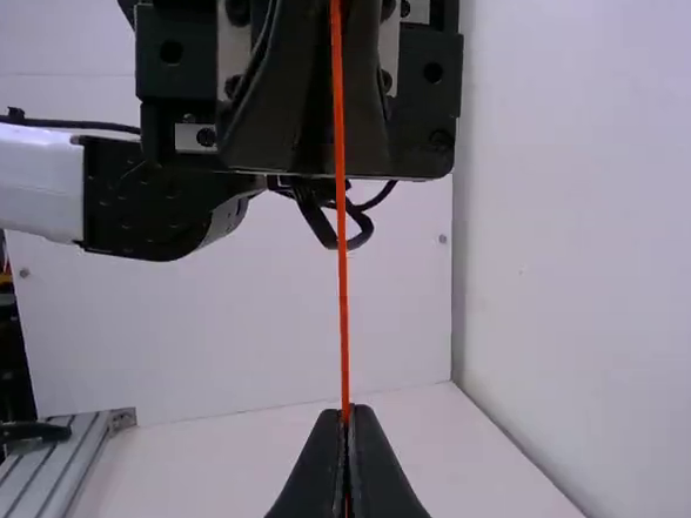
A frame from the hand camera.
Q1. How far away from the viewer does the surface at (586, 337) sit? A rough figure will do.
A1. 24 inches.

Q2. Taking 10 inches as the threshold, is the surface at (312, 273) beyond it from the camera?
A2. Yes.

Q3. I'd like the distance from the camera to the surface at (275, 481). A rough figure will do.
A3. The depth is 26 inches.

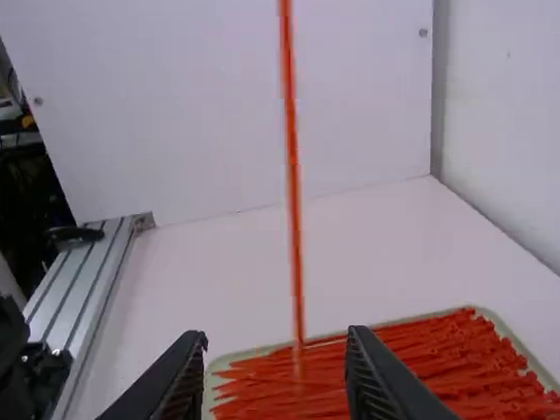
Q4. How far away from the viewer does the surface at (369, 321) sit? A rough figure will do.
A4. 21 inches.

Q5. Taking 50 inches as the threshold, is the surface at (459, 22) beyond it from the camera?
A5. No.

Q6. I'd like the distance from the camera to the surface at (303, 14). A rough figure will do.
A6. The depth is 28 inches.

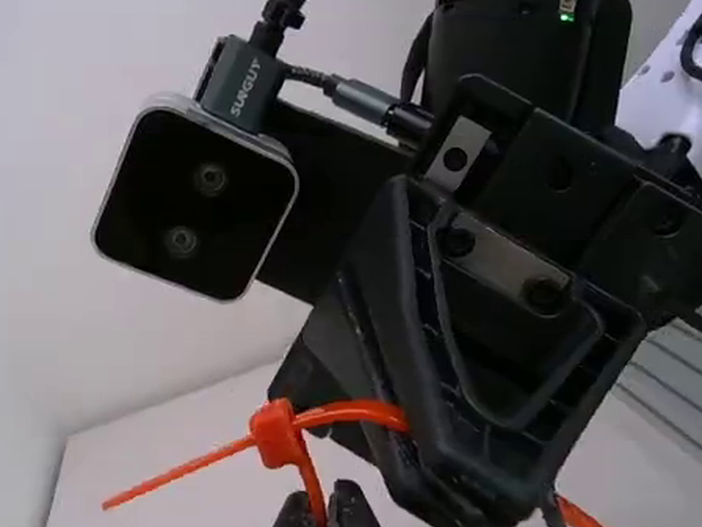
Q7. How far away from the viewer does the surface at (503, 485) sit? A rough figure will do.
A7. 3 inches.

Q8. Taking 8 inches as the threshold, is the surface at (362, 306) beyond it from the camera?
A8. No.

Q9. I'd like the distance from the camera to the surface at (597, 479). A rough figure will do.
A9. The depth is 23 inches.

